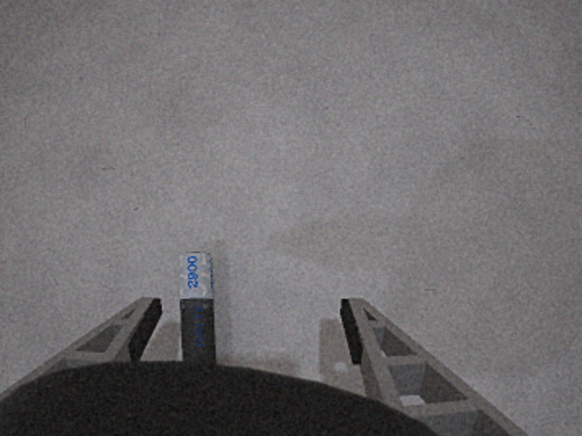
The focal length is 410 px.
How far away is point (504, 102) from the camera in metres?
0.186

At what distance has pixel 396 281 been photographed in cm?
16.8

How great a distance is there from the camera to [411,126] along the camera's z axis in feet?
0.615

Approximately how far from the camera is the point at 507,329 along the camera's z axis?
0.157 metres

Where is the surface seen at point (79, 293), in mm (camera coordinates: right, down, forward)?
(-105, 36, 183)

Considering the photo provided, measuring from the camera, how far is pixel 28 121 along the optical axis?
0.219 m

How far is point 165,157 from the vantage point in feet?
0.647

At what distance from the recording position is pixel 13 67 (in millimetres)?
237

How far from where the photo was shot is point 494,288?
0.162 meters

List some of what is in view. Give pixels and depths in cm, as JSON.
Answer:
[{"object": "battery", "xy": [196, 307], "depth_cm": 16.1}]

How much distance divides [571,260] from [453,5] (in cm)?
15.5

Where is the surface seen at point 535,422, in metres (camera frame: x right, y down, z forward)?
(0.109, 0.088, 0.143)
